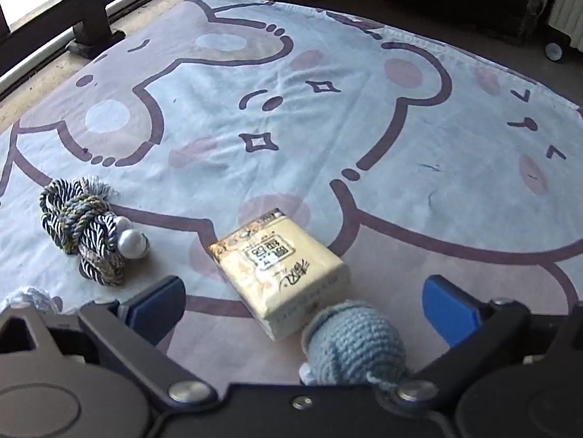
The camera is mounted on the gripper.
Question: I'm about to grab the yellow tissue pack. How wide is it in centimetres? Round it. Number only.
Answer: 5

Question: How far away from the viewer does the yellow tissue pack sit in centimetres? Round it. Number only.
Answer: 20

